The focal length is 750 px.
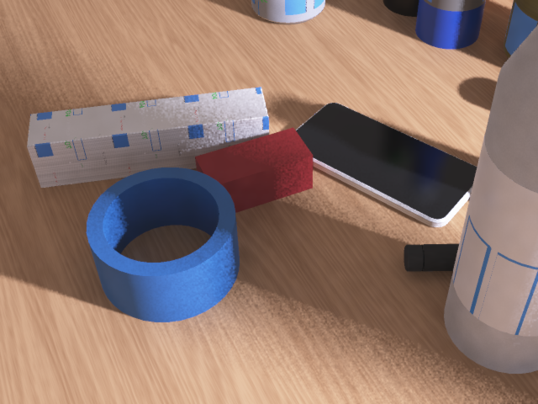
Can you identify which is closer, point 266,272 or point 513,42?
point 266,272

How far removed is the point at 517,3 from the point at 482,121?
0.363 ft

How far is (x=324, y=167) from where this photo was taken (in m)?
0.58

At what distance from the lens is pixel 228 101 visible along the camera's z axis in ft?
1.91

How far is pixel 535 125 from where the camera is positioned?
0.33 metres

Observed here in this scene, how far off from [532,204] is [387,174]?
0.21 m

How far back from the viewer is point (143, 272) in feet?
1.50

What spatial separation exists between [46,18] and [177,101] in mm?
255

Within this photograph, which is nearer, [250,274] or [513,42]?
[250,274]

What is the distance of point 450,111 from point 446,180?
94 mm

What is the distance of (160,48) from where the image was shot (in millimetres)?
712

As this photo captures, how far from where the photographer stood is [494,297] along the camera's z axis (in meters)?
0.42

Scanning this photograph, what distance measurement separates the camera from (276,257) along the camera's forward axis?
20.74 inches

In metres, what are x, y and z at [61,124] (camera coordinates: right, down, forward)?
(-0.157, -0.059, 0.567)

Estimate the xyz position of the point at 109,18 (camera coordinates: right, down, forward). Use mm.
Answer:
(-160, -183, 751)

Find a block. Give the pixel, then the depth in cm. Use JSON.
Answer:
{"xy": [261, 168], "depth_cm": 54.2}

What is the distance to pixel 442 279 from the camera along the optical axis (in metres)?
0.51

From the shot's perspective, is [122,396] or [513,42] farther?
[513,42]
